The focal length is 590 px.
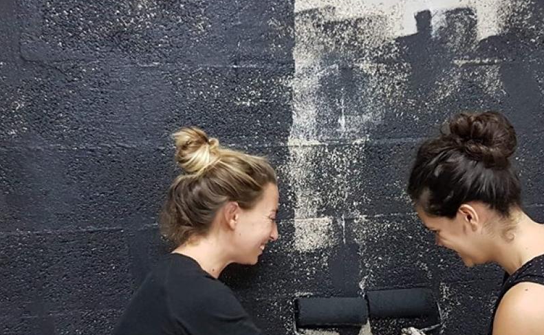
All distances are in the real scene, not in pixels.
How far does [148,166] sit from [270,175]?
41cm

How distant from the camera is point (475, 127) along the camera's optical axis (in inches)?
49.3

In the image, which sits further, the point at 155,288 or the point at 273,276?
the point at 273,276

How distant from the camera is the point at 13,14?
1617mm

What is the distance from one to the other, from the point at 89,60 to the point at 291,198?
665 millimetres

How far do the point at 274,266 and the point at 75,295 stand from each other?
0.56 meters

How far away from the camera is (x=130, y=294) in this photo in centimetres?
169

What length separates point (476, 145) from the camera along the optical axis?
1.24 meters

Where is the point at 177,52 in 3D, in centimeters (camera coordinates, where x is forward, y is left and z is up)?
(166, 26, 31)

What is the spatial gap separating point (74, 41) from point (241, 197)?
0.66 m

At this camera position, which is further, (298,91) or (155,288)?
(298,91)

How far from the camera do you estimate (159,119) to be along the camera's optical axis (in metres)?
1.67

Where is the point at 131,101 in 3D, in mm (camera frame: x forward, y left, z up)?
(1659, 380, 178)

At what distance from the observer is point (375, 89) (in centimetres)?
172

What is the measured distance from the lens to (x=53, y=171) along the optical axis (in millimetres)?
1648

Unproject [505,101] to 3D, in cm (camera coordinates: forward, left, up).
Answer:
(175, -71, 20)

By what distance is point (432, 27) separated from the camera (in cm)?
172

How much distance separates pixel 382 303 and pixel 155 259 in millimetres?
672

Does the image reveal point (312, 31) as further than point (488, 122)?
Yes

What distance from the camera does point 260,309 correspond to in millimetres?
1734

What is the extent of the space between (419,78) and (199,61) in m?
0.64
